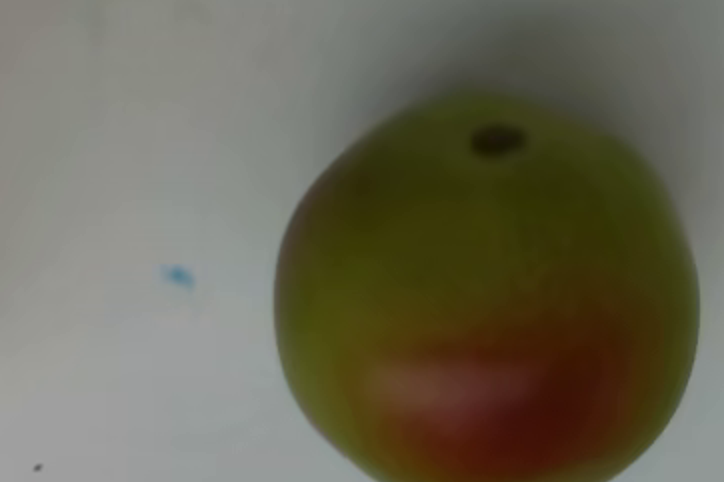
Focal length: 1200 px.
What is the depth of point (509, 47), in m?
0.23
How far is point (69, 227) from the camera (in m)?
0.25
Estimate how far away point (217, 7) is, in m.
0.23
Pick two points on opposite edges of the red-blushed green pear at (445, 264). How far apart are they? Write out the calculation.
True size: about 6.6 cm
Opposite edges: (332, 163), (649, 445)
Size in the image = sqrt((649 - 332)^2 + (445 - 163)^2) = 424 px
